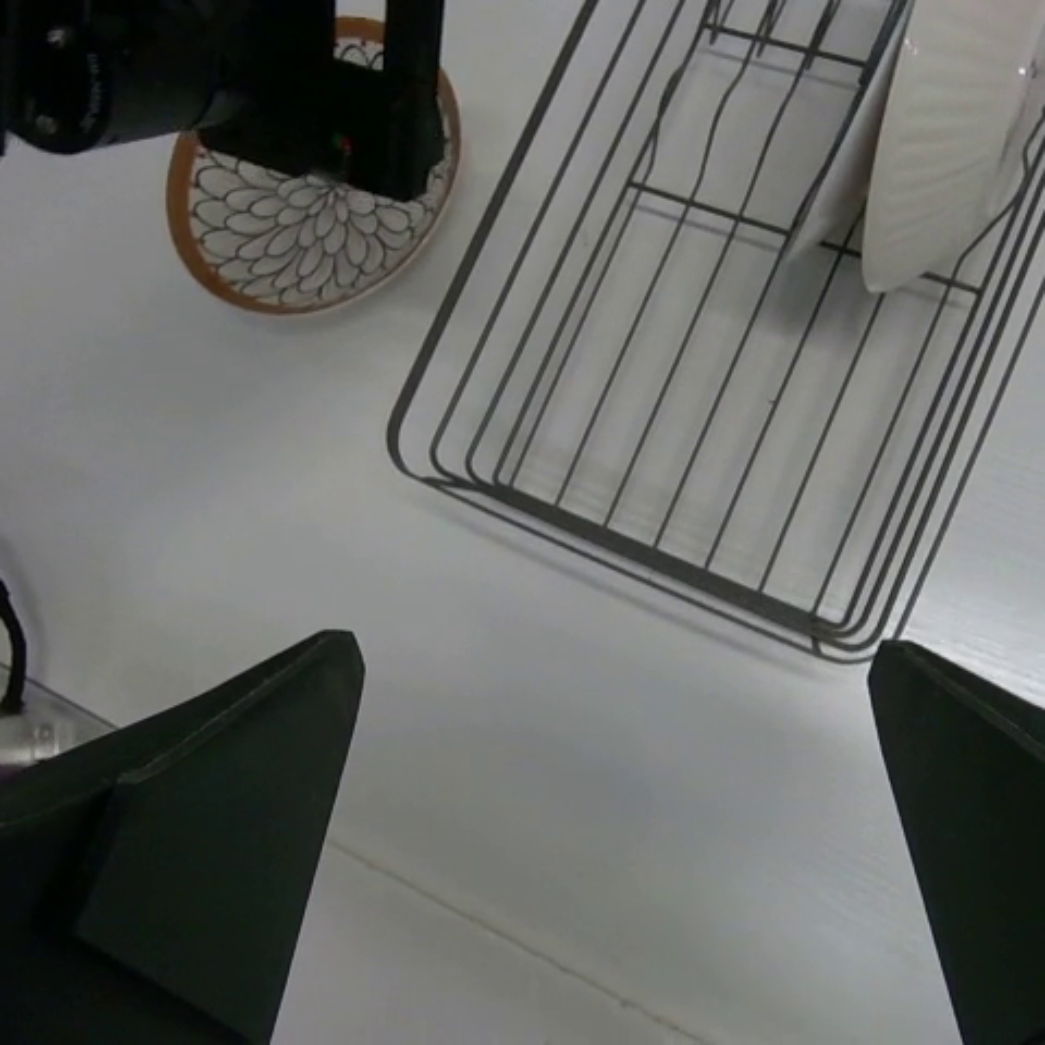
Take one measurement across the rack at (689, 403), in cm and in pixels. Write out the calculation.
Actual span: about 32.6 cm
Edges: (527, 130), (1022, 345)
Span in the image = sqrt((1022 - 527)^2 + (345 - 130)^2) = 540 px
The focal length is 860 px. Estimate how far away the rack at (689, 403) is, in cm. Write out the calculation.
Depth = focal length * actual span / span in the image = 860 * 32.6 / 540 = 51.9 cm
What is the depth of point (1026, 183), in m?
0.46
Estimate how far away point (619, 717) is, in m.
0.47
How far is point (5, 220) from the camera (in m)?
0.62
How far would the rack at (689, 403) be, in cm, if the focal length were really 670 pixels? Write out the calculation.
Depth = focal length * actual span / span in the image = 670 * 32.6 / 540 = 40.4 cm
